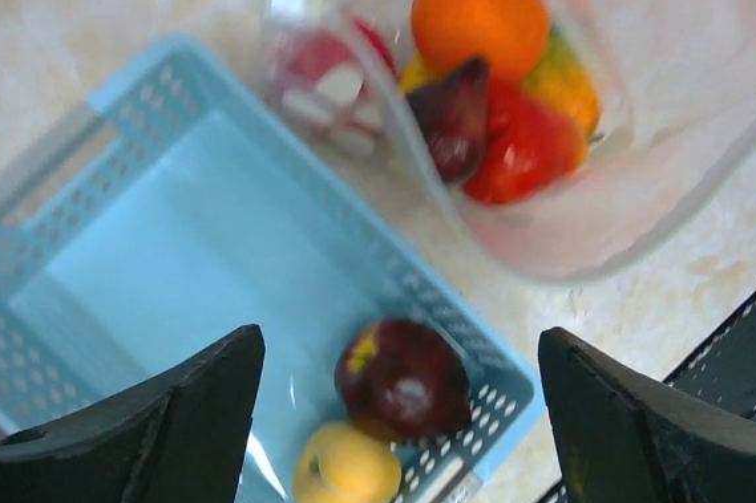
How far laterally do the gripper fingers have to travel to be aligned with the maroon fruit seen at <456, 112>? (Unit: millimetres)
24 millimetres to the right to line up with the maroon fruit seen at <456, 112>.

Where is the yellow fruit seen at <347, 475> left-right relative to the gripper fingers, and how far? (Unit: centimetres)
My estimate is 3.1 centimetres to the left.

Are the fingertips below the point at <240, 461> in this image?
No.

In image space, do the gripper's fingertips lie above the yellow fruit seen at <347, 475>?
Yes.

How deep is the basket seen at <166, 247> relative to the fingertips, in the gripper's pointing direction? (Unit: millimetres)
Around 158 millimetres to go.

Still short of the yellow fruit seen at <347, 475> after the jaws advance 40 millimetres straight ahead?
no

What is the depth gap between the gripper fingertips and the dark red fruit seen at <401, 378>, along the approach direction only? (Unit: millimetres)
I'd say 64 millimetres.

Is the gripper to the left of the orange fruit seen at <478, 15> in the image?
yes

